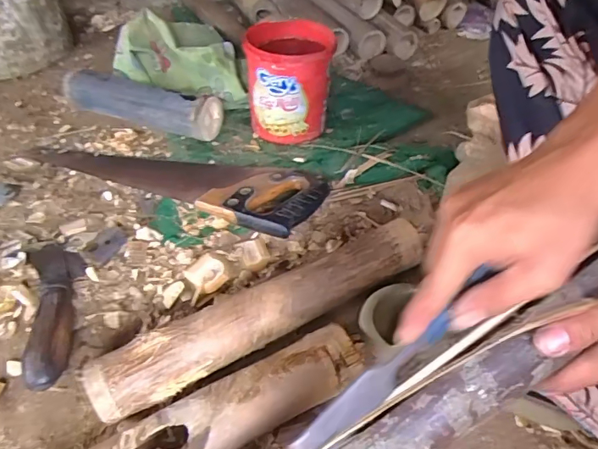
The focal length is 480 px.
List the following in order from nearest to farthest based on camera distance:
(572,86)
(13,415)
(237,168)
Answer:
(572,86), (13,415), (237,168)

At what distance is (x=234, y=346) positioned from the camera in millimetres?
488

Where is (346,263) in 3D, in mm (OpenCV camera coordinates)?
(55, 44, 544)

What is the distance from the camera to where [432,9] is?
41.62 inches

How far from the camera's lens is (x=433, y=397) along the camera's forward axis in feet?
1.08

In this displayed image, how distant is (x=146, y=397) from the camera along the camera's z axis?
0.46 m

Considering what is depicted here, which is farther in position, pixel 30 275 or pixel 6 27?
pixel 6 27

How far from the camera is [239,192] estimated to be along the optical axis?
65.1cm

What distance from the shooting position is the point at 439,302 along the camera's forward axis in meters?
0.29

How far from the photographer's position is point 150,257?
24.02 inches

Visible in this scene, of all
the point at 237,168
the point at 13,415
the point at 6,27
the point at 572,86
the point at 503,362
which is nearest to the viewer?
the point at 503,362

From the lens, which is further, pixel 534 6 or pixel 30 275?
pixel 30 275

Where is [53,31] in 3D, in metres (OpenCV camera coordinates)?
(-0.487, -0.382, 0.945)

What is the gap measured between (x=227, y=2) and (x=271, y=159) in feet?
2.08

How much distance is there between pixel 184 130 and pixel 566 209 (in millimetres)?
633

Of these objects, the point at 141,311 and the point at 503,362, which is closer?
the point at 503,362

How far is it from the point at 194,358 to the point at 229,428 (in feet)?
0.25

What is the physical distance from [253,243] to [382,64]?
1.537 feet

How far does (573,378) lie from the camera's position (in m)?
0.33

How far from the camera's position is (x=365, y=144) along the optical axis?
0.76 metres

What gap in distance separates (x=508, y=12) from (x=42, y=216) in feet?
2.09

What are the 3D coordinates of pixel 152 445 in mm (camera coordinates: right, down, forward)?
(-141, 212, 457)

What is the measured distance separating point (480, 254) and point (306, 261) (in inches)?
14.66
